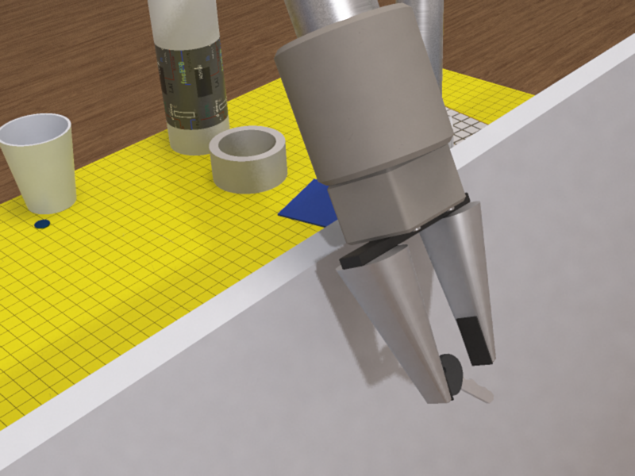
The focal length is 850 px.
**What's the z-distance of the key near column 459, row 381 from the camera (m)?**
0.452m

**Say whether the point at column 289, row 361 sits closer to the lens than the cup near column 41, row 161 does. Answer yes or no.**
Yes

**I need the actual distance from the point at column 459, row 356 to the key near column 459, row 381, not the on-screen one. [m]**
0.194m

